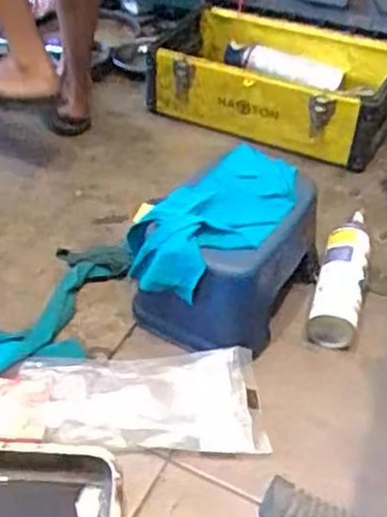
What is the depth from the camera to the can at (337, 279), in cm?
108.7
